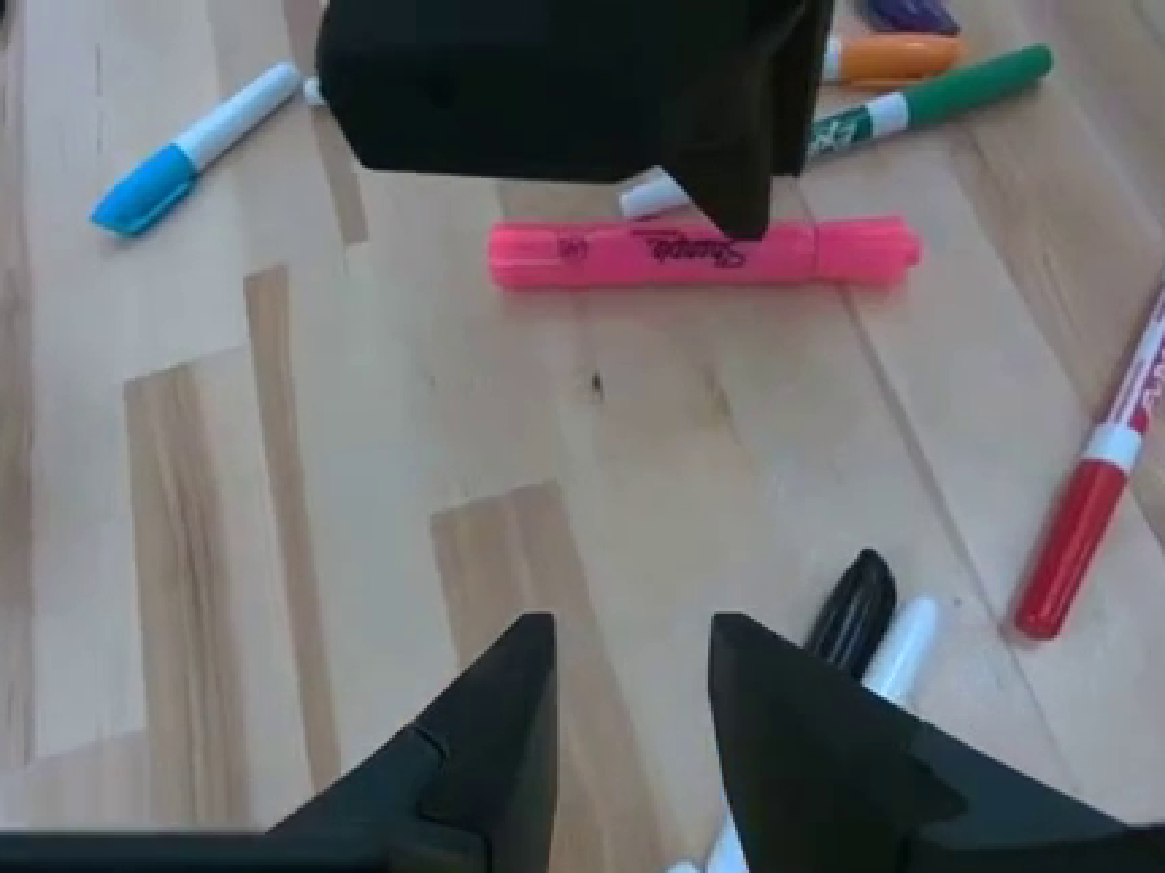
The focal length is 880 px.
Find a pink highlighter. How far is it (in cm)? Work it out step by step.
Position in the image: (706, 250)
Endpoints: (487, 256), (920, 252)
Apparent span = √((920 − 487)² + (256 − 252)²) = 433 px
Actual span ≈ 12.1 cm
Distance = focal length × actual span / apparent span = 880 × 12.1 / 433 = 24.6 cm
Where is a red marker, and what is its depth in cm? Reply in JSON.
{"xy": [1112, 447], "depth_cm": 21.6}
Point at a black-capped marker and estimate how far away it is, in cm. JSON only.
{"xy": [850, 609], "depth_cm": 21.2}
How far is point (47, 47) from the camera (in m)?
0.344
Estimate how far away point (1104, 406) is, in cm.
23.0
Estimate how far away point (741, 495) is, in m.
0.236
